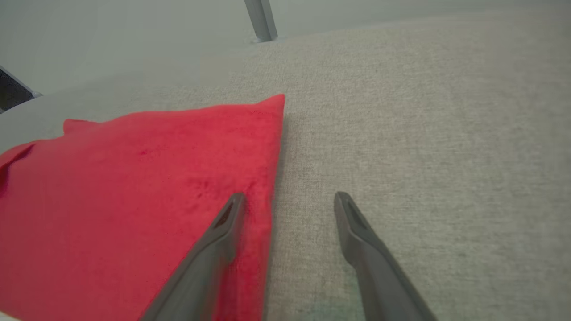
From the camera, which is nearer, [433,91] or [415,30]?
[433,91]

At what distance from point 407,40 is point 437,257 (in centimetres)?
18.9

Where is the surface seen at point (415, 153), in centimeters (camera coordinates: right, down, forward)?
(7.3, -1.4, 12.1)

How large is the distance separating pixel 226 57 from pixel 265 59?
0.07 metres

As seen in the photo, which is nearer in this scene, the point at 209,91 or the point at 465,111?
the point at 465,111

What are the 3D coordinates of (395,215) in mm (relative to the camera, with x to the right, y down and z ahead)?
(54, 18, 105)

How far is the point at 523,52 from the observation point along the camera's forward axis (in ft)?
0.47

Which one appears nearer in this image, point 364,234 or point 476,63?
point 364,234

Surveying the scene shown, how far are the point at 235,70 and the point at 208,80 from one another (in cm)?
3.1

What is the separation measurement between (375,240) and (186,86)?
0.25 metres

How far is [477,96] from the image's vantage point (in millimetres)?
132

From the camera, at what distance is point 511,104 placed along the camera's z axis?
0.12 m

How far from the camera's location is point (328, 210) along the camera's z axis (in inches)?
4.48

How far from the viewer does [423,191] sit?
4.25 inches

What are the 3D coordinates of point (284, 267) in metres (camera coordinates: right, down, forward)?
(0.000, 0.043, 0.105)

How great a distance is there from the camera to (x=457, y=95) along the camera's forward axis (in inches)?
5.39

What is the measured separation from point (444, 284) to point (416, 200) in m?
0.04

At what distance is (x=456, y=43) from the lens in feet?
0.55

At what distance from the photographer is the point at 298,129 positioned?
154 millimetres

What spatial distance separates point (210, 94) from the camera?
0.712ft

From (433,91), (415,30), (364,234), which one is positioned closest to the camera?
(364,234)

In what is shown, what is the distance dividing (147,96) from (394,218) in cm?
29.1

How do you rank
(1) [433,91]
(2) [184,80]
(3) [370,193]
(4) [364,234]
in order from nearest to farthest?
1. (4) [364,234]
2. (3) [370,193]
3. (1) [433,91]
4. (2) [184,80]
